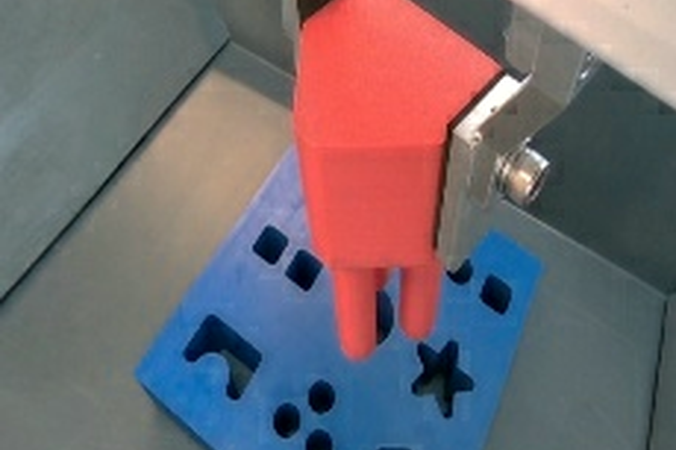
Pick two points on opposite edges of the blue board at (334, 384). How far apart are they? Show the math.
True size ≈ 23.4 cm
Endpoints: (170, 319), (482, 442)
Size in the image = √((482 - 170)² + (442 - 319)²) = 335 px
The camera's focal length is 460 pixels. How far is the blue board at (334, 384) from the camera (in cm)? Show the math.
Distance = focal length · true size / size in the image = 460 · 23.4 / 335 = 32.1 cm
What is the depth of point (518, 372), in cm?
39.3
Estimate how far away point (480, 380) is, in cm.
33.5
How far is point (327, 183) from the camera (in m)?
0.113
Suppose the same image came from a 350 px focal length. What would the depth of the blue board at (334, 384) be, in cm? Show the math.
Distance = focal length · true size / size in the image = 350 · 23.4 / 335 = 24.4 cm
